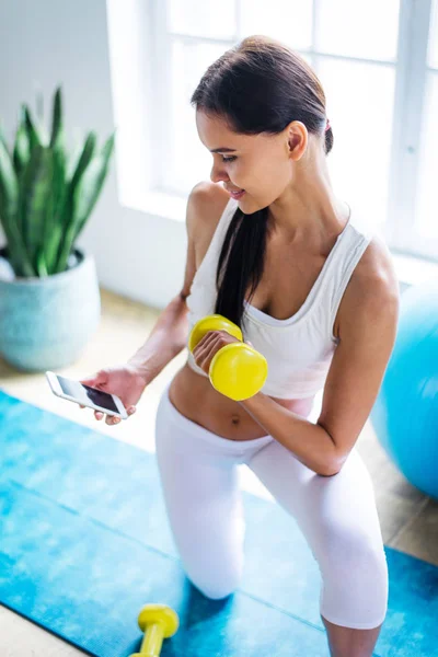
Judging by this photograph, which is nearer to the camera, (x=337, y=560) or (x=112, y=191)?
(x=337, y=560)

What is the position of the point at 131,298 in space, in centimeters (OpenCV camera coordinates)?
(-37, -13, 363)

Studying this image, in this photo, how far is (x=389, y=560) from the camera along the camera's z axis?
2234mm

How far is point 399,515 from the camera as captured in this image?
7.87ft

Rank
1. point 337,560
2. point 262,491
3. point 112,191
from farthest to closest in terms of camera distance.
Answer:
point 112,191 > point 262,491 > point 337,560

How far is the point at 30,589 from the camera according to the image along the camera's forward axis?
7.12 ft

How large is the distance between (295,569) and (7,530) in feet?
2.63

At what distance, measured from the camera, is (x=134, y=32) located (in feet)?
10.5

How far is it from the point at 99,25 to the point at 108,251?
3.02ft

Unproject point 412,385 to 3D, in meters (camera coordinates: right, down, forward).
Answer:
(0.48, 0.14, 2.15)

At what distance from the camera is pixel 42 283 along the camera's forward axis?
2.96 m

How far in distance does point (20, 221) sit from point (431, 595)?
1763 millimetres

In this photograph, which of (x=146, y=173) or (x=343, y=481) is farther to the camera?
(x=146, y=173)

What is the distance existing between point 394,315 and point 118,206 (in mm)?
2033

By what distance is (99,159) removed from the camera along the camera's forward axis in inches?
116

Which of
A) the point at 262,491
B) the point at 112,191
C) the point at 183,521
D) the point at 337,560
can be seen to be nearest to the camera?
the point at 337,560

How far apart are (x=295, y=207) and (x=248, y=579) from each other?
1012 mm

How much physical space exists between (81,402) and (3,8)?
2291 millimetres

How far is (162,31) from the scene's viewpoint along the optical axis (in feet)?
10.6

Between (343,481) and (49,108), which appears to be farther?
(49,108)

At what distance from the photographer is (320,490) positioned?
1769 millimetres

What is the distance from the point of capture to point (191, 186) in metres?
3.45

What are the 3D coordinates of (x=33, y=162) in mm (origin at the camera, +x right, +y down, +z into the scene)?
(-588, -525, 2715)
